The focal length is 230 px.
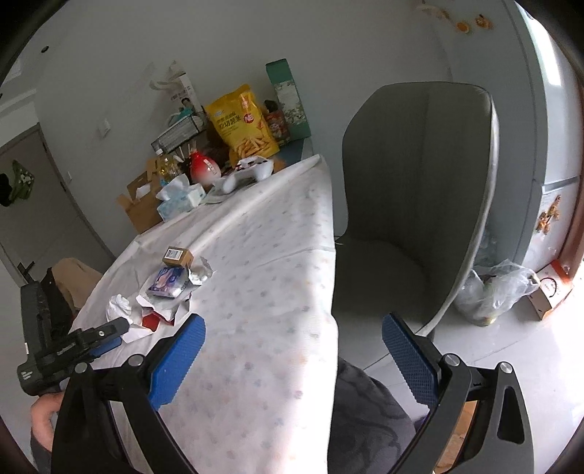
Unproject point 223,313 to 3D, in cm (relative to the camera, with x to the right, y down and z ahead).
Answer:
(-8.0, 7.4, 24.5)

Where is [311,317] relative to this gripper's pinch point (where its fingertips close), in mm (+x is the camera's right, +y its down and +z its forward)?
(18, 28, 78)

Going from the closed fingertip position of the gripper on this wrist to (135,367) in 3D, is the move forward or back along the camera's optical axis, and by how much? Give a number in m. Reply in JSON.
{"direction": "back", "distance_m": 0.069}

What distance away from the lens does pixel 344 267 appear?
0.633 metres

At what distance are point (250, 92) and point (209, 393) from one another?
802 mm

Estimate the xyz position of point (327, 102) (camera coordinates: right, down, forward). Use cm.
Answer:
(14.4, -60.8, 77.3)

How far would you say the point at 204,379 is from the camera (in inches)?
7.21

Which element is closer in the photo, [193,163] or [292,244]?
[292,244]

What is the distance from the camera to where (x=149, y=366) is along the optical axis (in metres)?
0.064

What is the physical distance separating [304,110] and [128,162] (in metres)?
1.045

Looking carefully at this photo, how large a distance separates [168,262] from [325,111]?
832 mm

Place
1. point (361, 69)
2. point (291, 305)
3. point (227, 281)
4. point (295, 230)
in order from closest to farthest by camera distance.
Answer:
point (291, 305), point (227, 281), point (295, 230), point (361, 69)

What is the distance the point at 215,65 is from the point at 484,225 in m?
1.078

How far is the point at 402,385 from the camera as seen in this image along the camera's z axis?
647 millimetres

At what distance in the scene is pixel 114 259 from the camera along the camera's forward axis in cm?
154.3

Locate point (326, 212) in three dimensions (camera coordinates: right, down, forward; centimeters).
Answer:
(5.5, -6.0, 35.4)

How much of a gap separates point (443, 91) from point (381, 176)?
0.956 feet

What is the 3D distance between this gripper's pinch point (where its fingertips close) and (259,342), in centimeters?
9.3

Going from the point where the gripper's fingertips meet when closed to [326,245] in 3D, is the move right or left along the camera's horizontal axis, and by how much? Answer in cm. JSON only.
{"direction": "right", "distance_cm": 4.5}

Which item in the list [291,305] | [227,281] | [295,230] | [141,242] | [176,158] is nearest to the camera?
[291,305]

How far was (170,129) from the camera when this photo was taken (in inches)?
29.82

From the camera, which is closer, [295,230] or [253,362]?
[253,362]

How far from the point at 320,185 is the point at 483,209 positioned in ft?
0.980

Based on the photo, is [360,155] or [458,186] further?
[360,155]

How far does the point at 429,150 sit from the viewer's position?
38.9 centimetres

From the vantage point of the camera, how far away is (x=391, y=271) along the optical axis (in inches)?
21.91

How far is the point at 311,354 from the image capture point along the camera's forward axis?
179 mm
